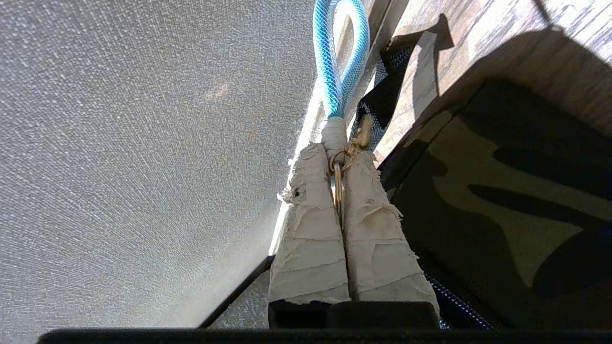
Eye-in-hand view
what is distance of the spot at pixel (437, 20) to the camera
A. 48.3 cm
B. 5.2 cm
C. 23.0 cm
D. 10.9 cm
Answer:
C
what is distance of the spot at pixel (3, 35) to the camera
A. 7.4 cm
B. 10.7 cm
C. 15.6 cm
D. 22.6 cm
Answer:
A
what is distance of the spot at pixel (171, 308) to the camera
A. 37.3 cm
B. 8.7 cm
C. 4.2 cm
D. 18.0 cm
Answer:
A
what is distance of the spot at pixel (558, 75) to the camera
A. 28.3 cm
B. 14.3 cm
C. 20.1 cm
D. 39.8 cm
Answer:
C
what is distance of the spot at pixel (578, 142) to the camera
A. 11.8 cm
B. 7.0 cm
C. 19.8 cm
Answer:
C
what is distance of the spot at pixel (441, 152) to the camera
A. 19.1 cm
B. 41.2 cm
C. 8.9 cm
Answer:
A
